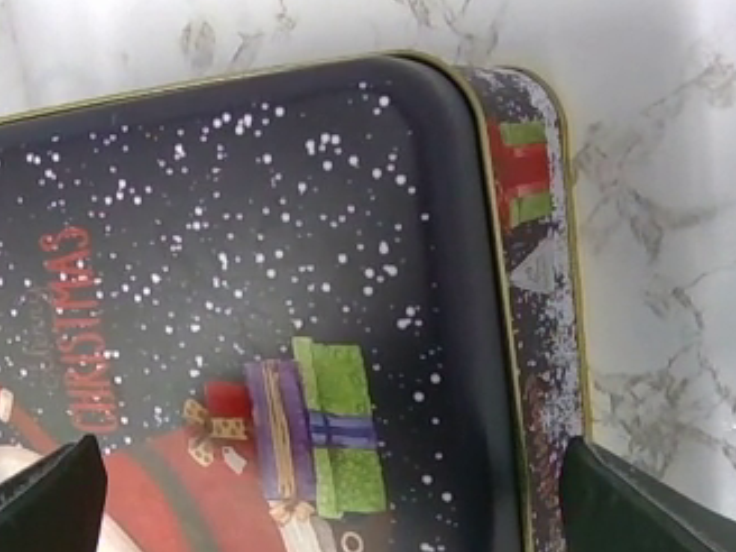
Operator: Between the point at (467, 135) and the point at (171, 221), which is nearer the lens?
Robot: the point at (467, 135)
Operator: Would the lid at (232, 476) be more than 40 cm from the camera in this shot?
Robot: no
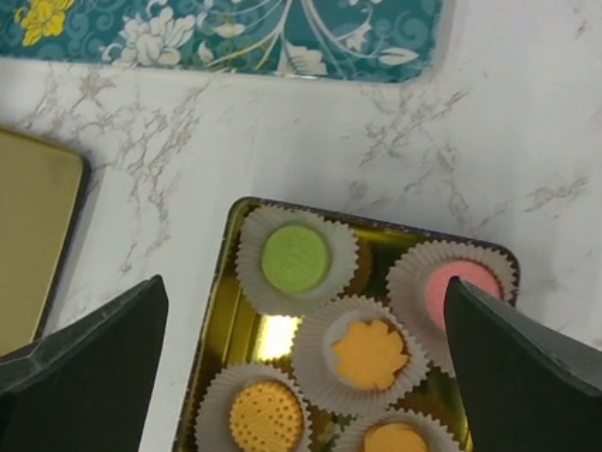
Operator: Between the gold tin at (207, 343) and the point at (24, 206), which is nearer the lens?
Robot: the gold tin at (207, 343)
Operator: Would the point at (413, 89) be more than 50 cm from the camera in this shot?
Robot: no
